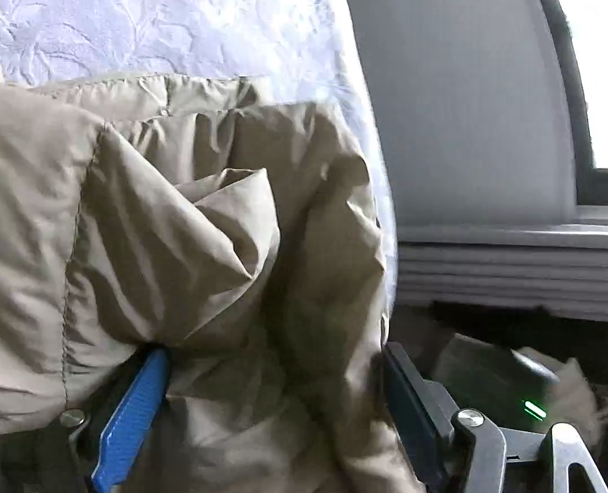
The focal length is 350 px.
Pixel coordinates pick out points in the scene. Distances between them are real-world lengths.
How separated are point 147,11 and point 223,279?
21.6 cm

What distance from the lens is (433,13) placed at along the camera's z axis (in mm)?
642

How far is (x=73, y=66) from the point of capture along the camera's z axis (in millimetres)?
153

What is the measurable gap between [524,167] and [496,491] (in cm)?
82.6

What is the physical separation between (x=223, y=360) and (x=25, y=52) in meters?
0.199

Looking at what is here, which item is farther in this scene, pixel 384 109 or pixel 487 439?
pixel 384 109

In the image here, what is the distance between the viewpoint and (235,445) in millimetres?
96

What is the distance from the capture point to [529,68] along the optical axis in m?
0.590

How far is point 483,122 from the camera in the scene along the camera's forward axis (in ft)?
2.281

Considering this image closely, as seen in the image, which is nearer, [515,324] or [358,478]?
[358,478]

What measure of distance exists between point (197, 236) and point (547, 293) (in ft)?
2.158

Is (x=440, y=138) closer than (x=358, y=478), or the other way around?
(x=358, y=478)

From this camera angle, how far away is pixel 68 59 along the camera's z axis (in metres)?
0.149

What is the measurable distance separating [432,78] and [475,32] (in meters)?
0.164

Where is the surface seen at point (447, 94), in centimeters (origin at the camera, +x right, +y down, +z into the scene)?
(33.9, -35.3, 71.2)

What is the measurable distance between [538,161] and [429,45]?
36.3 centimetres

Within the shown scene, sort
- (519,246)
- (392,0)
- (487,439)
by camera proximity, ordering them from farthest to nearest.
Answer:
(392,0) → (519,246) → (487,439)

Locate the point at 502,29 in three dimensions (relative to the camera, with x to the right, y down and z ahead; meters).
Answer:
(0.459, -0.486, 0.582)

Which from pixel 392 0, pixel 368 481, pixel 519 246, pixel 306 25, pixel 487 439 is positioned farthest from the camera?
pixel 392 0

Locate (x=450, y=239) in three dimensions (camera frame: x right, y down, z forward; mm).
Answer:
(269, -13, 604)

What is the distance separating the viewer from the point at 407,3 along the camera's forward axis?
0.661 metres

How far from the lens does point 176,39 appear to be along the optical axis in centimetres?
21.5

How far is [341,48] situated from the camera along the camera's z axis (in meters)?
0.379
